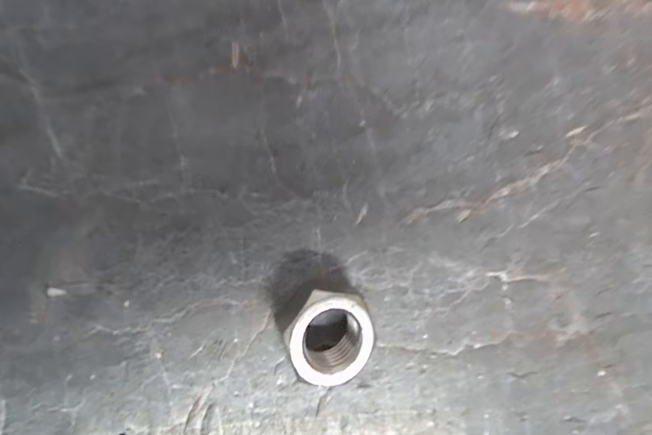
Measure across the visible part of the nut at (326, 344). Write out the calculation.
True size: about 2.4 cm
Edge pixels: (303, 378), (359, 298)
Apparent size = sqrt((359 - 303)^2 + (378 - 298)^2) = 98 px
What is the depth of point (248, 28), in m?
0.138
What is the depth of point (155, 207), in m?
0.134
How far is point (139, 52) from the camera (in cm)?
13.0
